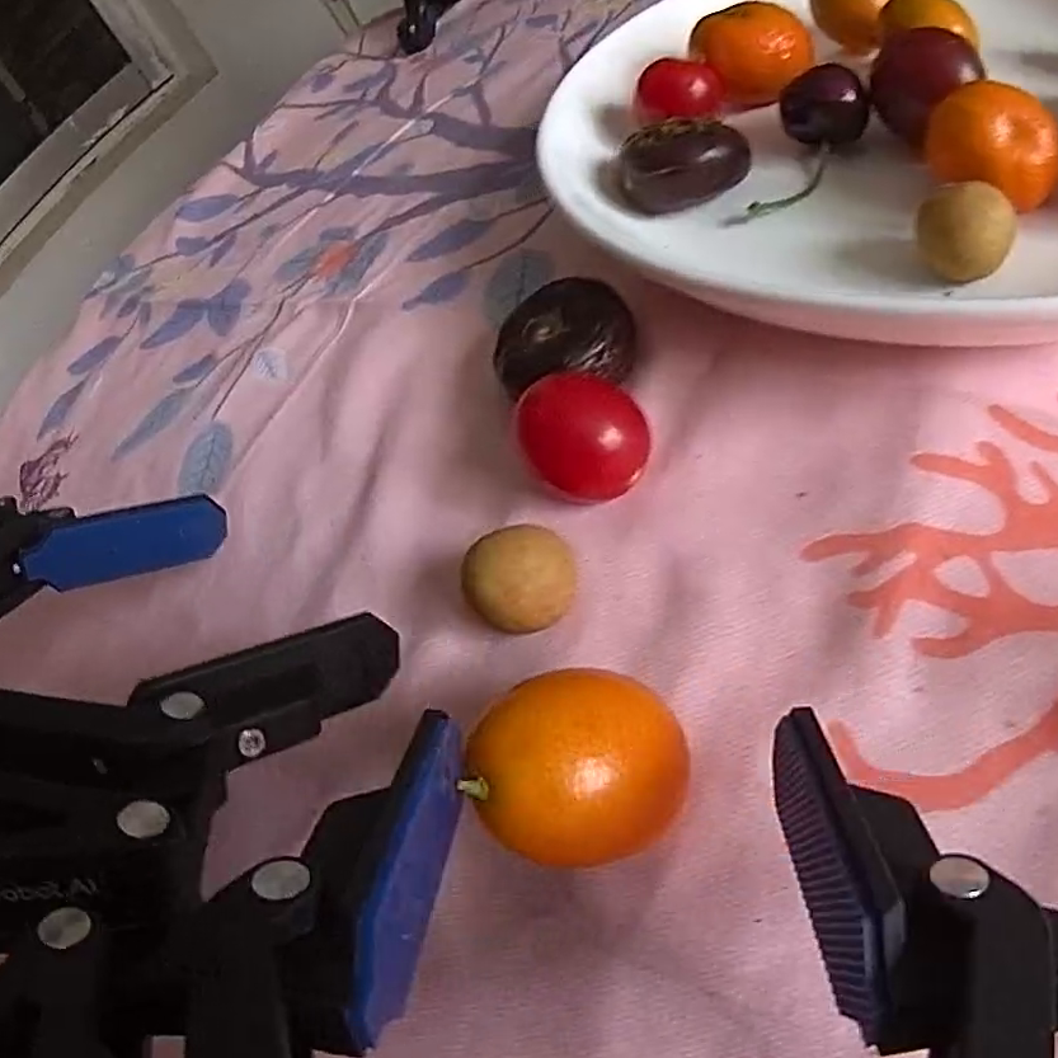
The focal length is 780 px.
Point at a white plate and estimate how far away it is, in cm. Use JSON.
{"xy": [836, 267], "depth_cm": 19.4}
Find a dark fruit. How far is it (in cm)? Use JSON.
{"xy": [574, 324], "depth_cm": 19.5}
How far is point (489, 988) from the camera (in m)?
0.130
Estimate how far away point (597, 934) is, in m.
0.132
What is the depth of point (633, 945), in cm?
12.9
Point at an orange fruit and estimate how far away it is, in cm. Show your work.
Pixel: (582, 766)
Opposite edges: (577, 669), (577, 866)
Size in pixels = 866 − 669 = 197 px
Actual size ≈ 3.3 cm
Distance = focal length × actual size / size in pixels = 780 × 3.3 / 197 = 13.1 cm
